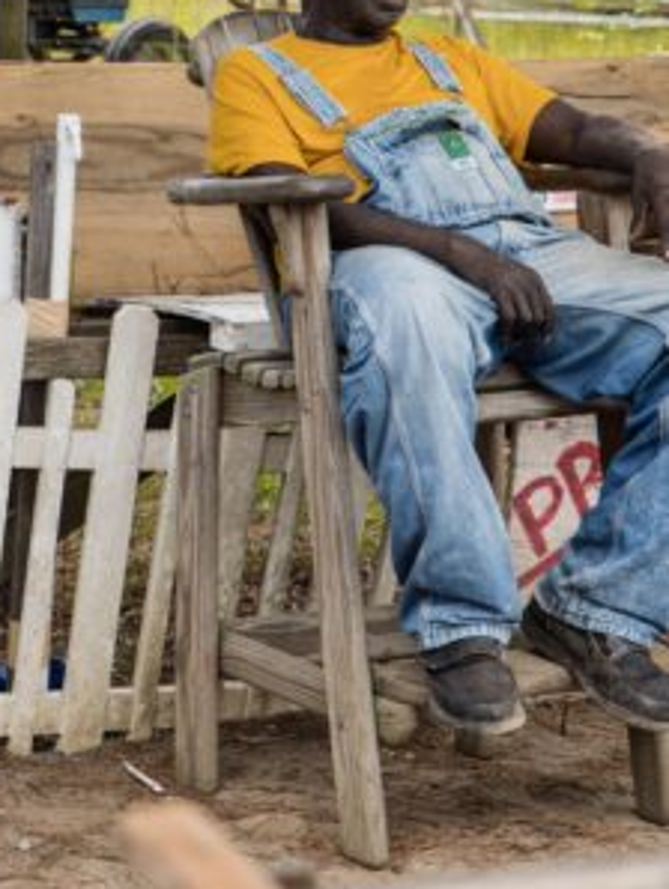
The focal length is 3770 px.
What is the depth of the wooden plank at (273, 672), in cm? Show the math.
Edge pixels: (221, 649), (325, 693)
Real size ≈ 19.9 cm
Size in the image = √((325 − 221)² + (693 − 649)²) = 113 px
Distance from the camera = focal length × real size ÷ size in the image = 3770 × 19.9 ÷ 113 = 663.9 cm
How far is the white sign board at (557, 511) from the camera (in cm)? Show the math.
Edge pixels: (544, 420), (533, 591)
Real size ≈ 36.1 cm
Size in the image = √((544 − 533)² + (591 − 420)²) = 171 px
Distance from the camera = focal length × real size ÷ size in the image = 3770 × 36.1 ÷ 171 = 795.9 cm
